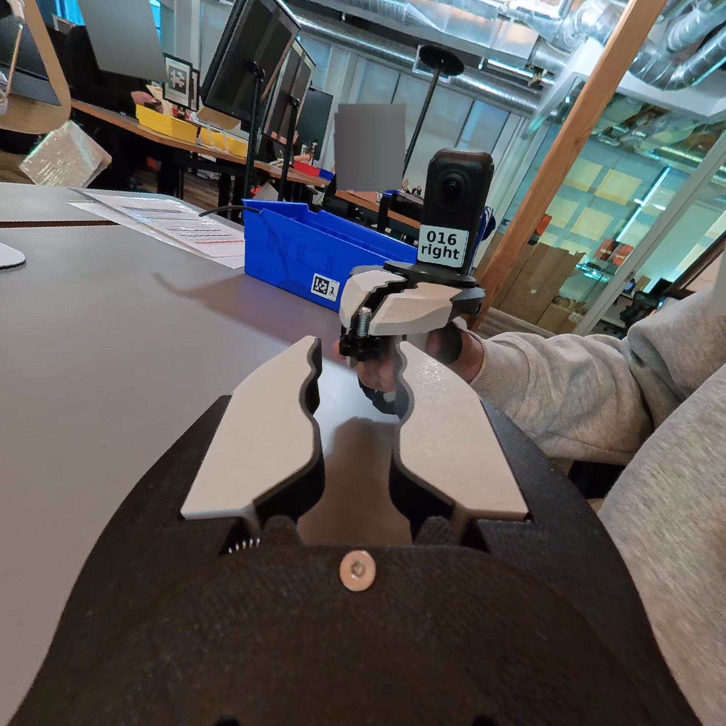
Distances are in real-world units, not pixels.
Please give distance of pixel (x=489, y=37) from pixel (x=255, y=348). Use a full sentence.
The actual distance between pixel (x=489, y=37) and pixel (x=255, y=348) is close to 573 cm.
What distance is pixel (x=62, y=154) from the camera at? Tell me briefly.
The depth of pixel (x=62, y=154) is 184 cm.
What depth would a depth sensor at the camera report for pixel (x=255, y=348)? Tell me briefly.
The range from the camera to pixel (x=255, y=348) is 31 cm.
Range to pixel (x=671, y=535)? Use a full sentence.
Seen from the camera, pixel (x=671, y=535) lies at a depth of 17 cm.
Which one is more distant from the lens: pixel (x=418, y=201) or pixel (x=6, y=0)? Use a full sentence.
In this photo, of pixel (x=418, y=201) and pixel (x=6, y=0), the more distant one is pixel (x=418, y=201).
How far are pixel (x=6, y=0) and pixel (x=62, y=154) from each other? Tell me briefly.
From pixel (x=6, y=0) to pixel (x=62, y=154) it is 243 cm.
